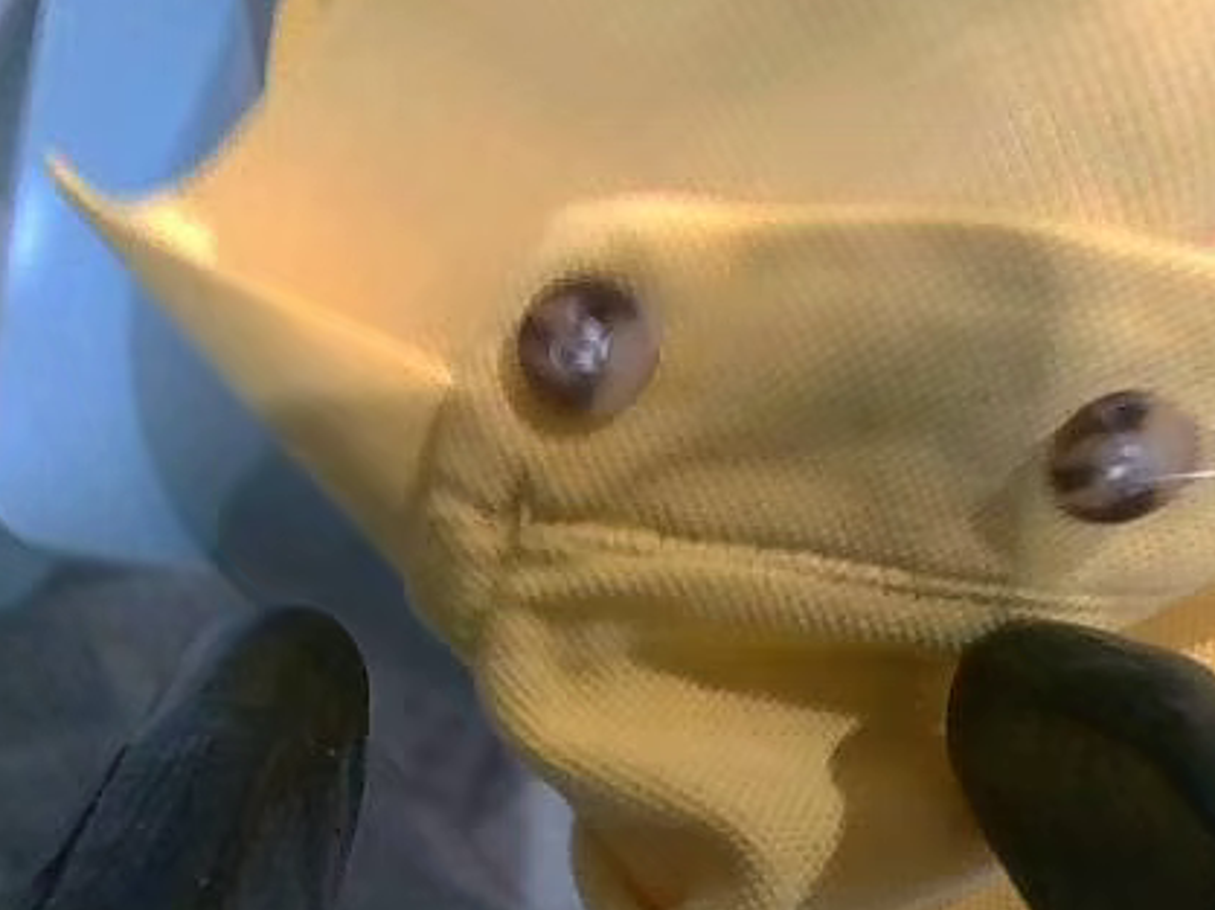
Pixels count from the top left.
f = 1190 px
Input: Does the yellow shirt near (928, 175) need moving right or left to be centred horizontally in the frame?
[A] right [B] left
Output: B
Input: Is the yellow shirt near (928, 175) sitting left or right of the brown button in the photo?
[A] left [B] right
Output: A
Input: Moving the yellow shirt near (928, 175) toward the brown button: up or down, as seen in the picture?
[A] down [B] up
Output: A
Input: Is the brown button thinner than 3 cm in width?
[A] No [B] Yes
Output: B
